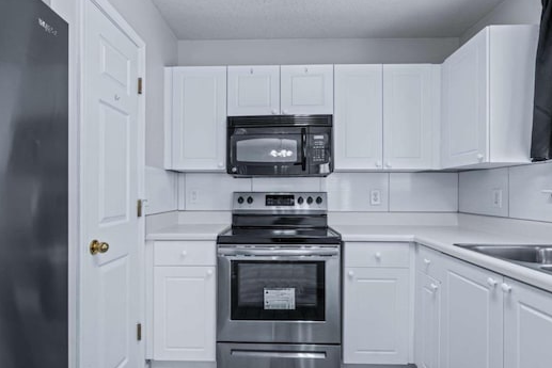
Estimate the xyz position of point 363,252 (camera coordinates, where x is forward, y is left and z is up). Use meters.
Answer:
(2.18, -0.56, -0.44)

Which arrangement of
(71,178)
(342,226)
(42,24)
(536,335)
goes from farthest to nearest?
(342,226)
(71,178)
(536,335)
(42,24)

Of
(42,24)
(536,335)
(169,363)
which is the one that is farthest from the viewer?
(169,363)

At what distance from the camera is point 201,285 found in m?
2.16

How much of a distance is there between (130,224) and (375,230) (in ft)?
5.23

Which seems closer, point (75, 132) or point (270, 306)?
point (75, 132)

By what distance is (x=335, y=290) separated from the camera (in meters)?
2.11

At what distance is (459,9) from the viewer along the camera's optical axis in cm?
240

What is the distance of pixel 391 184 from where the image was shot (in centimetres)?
281

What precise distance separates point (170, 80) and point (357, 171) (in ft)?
5.28

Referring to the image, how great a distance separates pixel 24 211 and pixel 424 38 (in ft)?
10.0

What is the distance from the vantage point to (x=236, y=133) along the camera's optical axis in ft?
8.10

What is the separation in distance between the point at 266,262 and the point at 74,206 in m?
1.14

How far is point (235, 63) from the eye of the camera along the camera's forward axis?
286 cm

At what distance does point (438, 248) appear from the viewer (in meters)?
1.81

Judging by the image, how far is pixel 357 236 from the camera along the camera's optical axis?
2.17 meters

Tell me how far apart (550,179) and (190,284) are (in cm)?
215

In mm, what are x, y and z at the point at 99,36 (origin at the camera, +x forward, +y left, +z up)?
(1594, 830, 694)

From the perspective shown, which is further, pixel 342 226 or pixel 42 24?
pixel 342 226

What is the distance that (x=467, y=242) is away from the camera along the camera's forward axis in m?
1.85

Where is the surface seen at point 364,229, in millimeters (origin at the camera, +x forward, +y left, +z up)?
(2447, -640, -333)

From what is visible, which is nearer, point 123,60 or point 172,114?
point 123,60

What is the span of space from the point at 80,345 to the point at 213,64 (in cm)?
225
